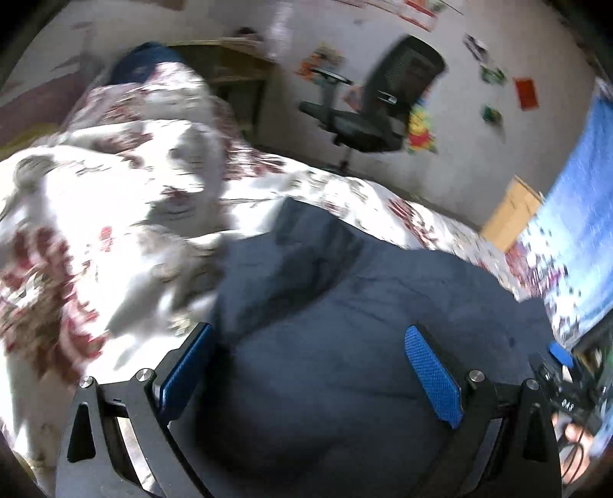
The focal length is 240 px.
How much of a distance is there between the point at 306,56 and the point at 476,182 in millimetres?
1853

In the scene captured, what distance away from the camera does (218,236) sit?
24.5 centimetres

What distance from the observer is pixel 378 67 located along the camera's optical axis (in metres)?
0.65

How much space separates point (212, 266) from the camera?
0.707 ft

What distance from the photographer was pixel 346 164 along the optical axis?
1.21 metres

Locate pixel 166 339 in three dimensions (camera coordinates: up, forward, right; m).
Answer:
(-0.067, 0.160, -0.116)

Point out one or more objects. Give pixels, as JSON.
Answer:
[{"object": "dark navy garment", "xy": [345, 326]}]

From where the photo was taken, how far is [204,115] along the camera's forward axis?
38.8 cm

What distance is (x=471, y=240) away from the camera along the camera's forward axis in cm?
45.3

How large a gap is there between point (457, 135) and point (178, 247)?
215.7 cm

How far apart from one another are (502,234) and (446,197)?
92.1cm

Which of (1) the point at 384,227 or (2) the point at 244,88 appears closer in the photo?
(1) the point at 384,227

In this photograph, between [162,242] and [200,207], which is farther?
[200,207]

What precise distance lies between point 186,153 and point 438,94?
6.340ft

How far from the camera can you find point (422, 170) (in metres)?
1.77

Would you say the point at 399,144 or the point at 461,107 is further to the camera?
the point at 461,107

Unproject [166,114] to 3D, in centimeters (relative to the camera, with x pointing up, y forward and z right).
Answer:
(27.4, 32.9, -26.9)

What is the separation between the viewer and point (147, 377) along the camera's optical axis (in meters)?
0.06
